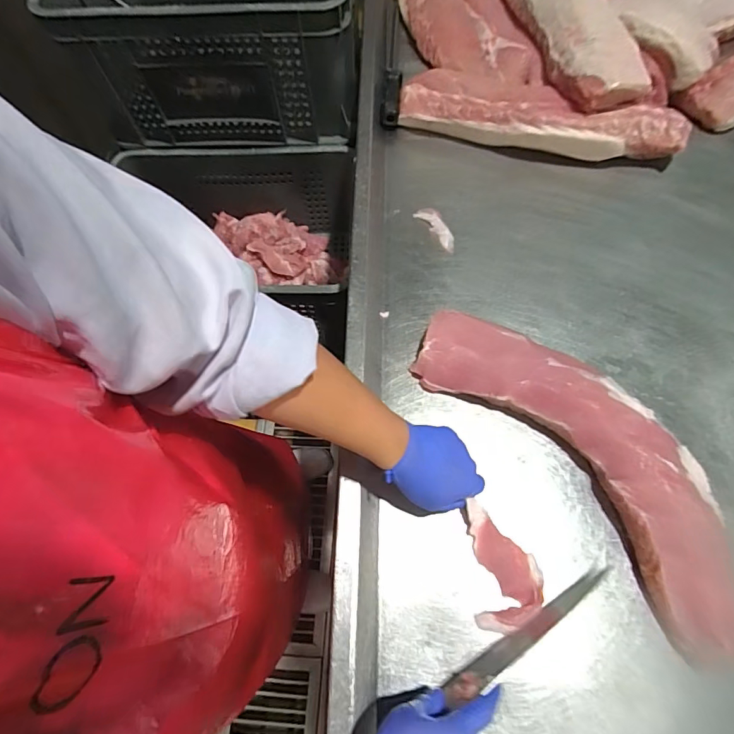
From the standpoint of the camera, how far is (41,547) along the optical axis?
0.636 feet

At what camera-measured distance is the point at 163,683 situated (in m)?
0.263

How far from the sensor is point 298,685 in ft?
3.830

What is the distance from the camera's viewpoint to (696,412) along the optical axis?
0.585 meters

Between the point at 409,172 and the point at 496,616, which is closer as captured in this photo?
the point at 496,616

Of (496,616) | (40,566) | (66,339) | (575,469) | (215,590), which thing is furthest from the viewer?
(575,469)

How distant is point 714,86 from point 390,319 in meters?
0.750

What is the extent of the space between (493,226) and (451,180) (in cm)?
11.5

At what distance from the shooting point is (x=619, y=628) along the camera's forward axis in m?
0.487

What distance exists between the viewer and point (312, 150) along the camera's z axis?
35.44 inches

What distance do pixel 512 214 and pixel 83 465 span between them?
71.8cm

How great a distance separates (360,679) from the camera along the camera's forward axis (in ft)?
1.497

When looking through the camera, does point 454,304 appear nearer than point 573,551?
No

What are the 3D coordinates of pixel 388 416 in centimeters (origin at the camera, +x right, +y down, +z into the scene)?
(2.1, 5.0, 44.4)

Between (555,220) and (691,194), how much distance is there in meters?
0.255

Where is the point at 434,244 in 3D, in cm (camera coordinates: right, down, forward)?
(10.7, -19.4, 70.1)

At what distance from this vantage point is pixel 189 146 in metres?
0.904

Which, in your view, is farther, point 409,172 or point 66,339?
point 409,172

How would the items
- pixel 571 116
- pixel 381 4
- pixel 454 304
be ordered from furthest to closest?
pixel 381 4
pixel 571 116
pixel 454 304

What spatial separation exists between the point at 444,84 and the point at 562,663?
2.879ft

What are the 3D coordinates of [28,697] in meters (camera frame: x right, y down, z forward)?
(-0.143, 0.140, 0.186)

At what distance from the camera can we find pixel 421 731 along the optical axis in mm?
370

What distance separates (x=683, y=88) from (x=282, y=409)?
0.926 metres
